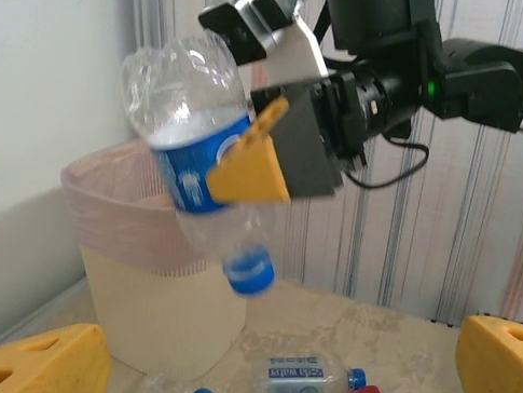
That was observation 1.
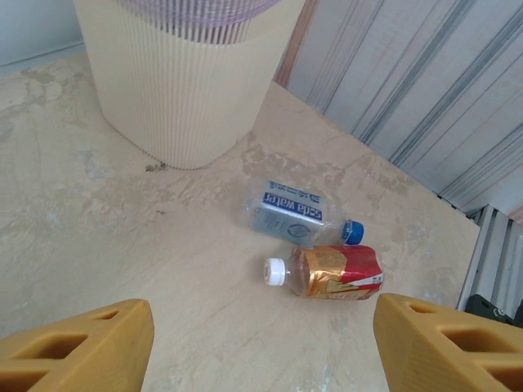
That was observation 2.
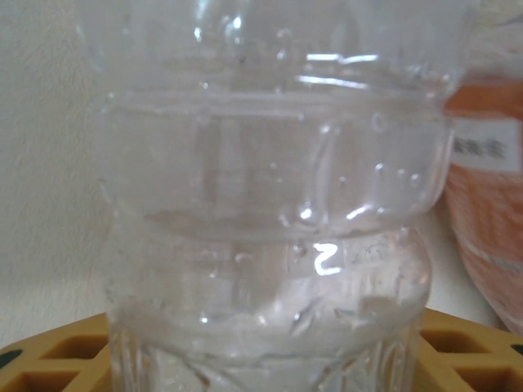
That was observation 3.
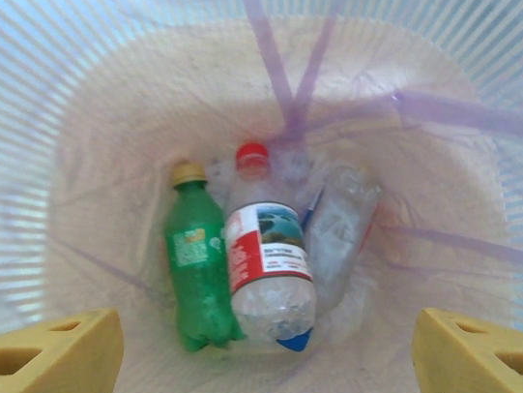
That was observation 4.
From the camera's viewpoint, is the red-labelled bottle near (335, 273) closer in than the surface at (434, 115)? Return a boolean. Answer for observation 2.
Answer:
True
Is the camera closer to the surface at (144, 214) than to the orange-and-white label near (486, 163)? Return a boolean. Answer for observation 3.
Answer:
False
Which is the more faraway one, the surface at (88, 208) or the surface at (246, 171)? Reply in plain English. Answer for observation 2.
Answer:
Probably the surface at (246, 171).
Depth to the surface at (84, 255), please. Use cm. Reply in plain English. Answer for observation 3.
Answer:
It's about 10.6 cm away.
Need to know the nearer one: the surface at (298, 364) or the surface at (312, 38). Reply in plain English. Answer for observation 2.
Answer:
It looks like the surface at (298, 364) is nearer.
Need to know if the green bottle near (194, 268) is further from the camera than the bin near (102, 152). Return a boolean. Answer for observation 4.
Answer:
True
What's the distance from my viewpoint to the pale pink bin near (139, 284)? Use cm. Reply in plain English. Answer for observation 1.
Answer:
It's 54.9 cm away.
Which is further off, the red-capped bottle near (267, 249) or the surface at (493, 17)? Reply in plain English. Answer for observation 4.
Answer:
The red-capped bottle near (267, 249) is deeper.
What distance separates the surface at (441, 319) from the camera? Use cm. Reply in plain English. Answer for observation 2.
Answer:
It's about 7.2 cm away.
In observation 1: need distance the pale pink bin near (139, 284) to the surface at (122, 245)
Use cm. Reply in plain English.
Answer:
It's about 6.0 cm.
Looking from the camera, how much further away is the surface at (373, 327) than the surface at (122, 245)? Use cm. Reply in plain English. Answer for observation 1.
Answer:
22.8 cm farther.
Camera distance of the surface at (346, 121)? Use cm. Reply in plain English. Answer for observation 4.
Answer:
Approximately 30.1 cm.
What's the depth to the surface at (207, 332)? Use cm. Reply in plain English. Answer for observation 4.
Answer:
Around 31.6 cm.
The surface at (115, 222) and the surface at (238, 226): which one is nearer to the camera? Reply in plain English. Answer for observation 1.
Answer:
The surface at (238, 226), by the look of it.
